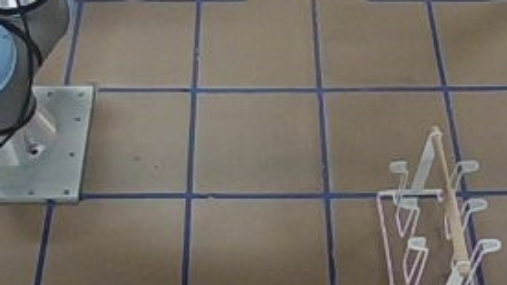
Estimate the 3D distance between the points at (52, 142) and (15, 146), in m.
0.066
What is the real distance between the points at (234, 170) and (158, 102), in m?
0.212
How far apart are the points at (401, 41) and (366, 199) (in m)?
0.385
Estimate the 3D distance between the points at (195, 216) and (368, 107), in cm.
39.3
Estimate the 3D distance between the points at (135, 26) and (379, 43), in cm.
49.5
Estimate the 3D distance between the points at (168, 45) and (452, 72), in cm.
56.2
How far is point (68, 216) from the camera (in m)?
1.161
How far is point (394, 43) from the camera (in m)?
1.354
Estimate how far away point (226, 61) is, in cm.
133.6
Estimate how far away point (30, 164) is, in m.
1.187
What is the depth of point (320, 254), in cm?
112.0
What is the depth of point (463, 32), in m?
1.366
